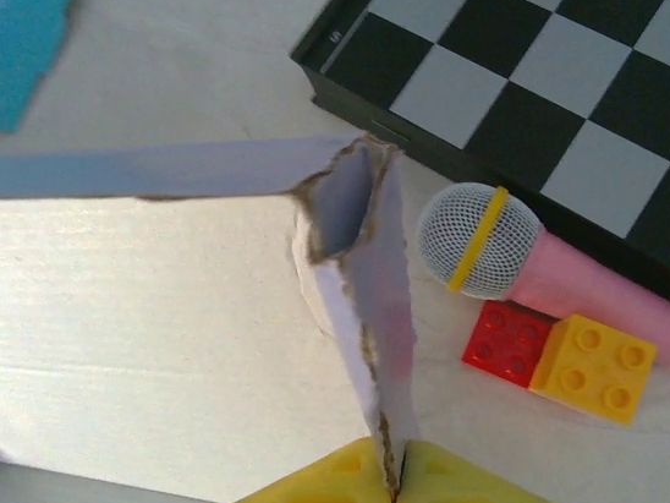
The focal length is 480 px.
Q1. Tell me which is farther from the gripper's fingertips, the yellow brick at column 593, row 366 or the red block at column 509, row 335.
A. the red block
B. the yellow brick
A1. A

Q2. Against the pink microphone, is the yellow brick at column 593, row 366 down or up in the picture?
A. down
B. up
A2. A

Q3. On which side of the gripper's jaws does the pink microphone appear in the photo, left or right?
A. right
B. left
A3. A

